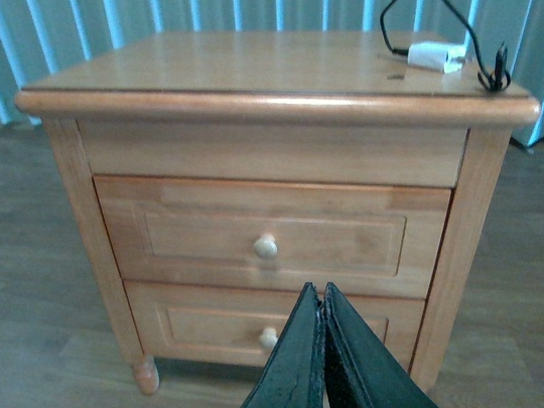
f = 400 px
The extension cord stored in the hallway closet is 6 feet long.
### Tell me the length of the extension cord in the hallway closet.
6 feet

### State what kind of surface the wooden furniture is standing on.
It is standing on a greyish wood-look floor.

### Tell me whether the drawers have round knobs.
Yes, they do.

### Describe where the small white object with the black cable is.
It is on top of the wooden cabinet, near the back right.

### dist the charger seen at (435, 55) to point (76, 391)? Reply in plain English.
Somewhere around 71.0 centimetres.

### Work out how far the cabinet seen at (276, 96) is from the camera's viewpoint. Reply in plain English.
That's 35.1 centimetres.

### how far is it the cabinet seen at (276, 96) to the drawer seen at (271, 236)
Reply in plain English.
Roughly 15.8 centimetres in a straight line.

